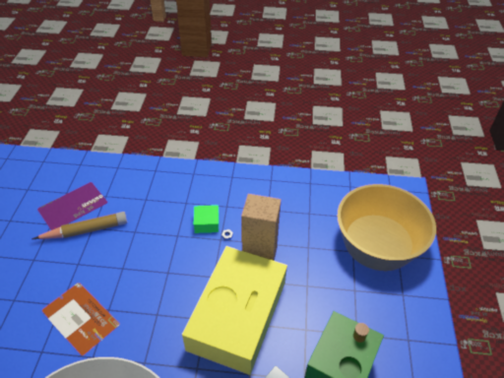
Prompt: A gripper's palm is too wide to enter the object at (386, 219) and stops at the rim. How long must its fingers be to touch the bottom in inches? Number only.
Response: 2

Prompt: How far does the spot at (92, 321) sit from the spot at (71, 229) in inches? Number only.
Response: 5

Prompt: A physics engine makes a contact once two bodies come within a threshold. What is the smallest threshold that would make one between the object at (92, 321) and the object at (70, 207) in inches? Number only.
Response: 4

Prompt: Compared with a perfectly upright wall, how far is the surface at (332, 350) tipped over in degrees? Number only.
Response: 90

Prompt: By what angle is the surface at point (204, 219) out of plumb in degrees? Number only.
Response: 88

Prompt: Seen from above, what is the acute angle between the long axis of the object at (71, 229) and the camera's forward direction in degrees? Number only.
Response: 72

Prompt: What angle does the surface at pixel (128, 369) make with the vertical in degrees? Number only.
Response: 1

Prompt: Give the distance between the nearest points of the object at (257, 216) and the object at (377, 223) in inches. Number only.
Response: 3

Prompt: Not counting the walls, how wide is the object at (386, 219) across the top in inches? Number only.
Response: 5

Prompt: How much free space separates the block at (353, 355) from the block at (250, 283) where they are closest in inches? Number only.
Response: 2

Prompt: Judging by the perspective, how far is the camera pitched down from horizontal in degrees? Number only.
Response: 47

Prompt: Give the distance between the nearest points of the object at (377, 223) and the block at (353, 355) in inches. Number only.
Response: 4

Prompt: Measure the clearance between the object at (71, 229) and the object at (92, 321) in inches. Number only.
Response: 3

